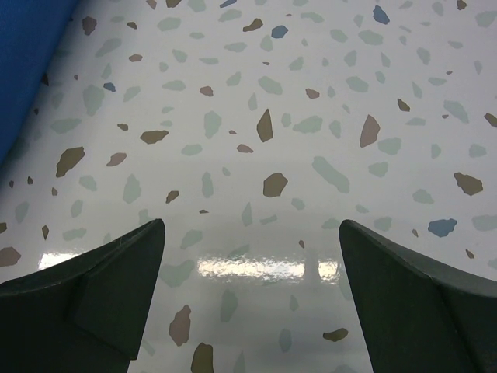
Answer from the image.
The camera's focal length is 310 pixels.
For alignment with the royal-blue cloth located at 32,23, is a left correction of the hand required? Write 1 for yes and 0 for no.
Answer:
1
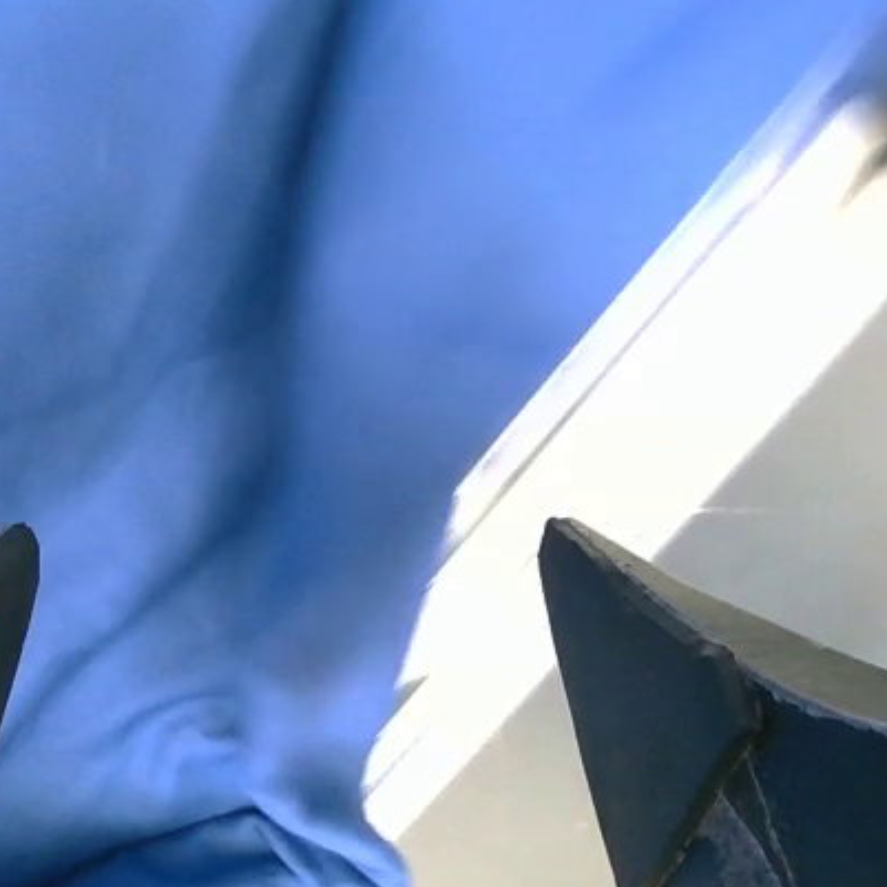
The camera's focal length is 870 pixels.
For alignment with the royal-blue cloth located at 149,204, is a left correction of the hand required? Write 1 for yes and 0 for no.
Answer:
1
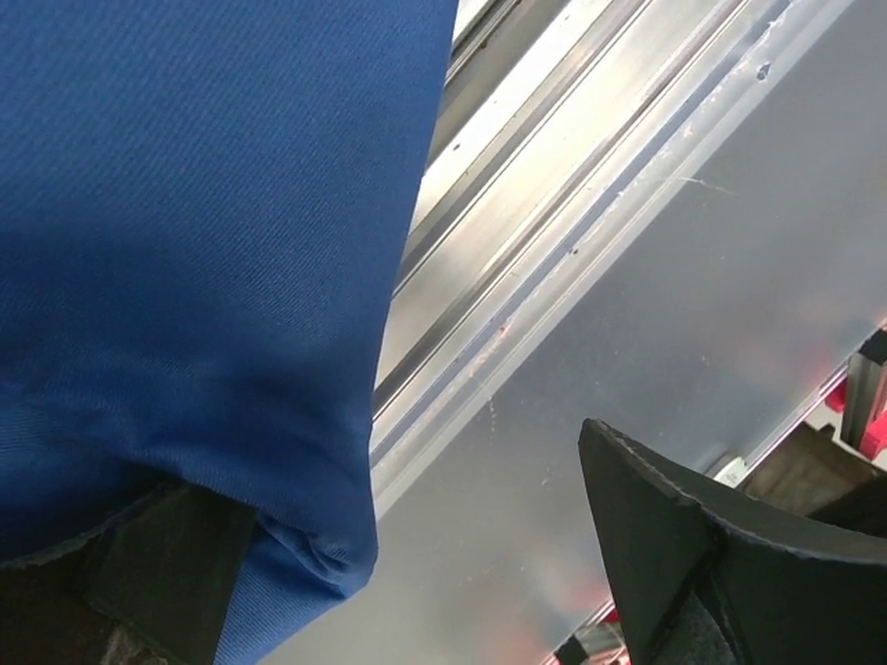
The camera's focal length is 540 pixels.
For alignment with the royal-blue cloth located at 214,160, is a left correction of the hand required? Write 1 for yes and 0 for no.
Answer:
1
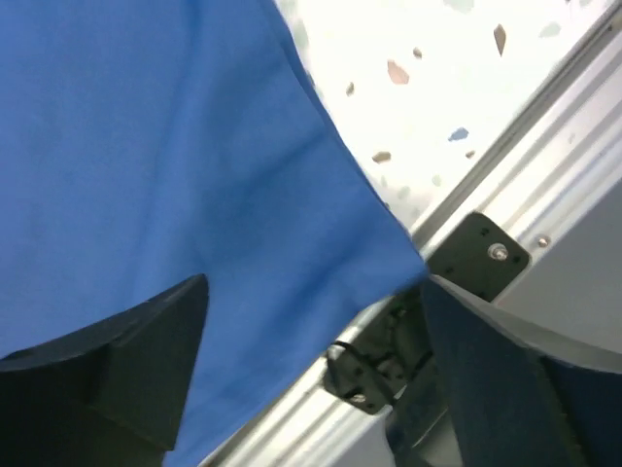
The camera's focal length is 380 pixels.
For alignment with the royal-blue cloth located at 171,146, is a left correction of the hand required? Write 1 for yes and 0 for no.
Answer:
1
